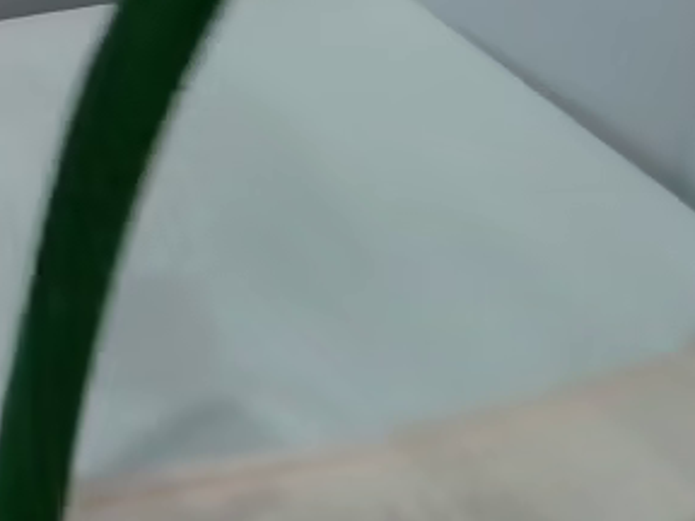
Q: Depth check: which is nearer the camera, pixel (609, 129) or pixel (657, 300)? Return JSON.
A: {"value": "pixel (657, 300)"}
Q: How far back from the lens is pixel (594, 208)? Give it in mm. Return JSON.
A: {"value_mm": 609}
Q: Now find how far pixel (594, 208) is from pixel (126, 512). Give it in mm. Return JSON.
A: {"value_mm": 258}
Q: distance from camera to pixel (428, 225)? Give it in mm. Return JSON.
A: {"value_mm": 595}
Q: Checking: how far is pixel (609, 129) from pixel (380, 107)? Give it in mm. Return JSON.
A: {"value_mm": 104}
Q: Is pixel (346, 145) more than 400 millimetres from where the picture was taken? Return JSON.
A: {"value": true}
